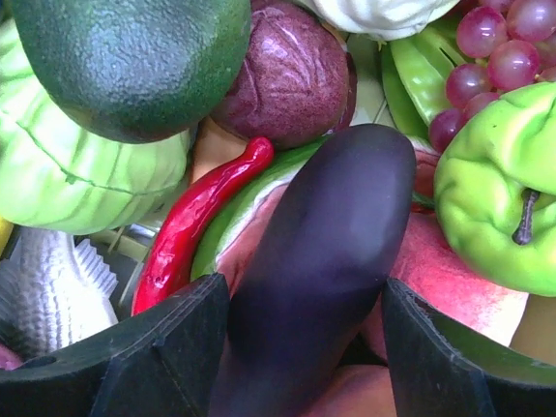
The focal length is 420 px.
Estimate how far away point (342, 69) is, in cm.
15.5
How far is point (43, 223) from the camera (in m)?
0.146
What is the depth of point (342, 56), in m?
0.156
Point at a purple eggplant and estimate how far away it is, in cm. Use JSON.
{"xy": [317, 271], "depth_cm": 12.6}
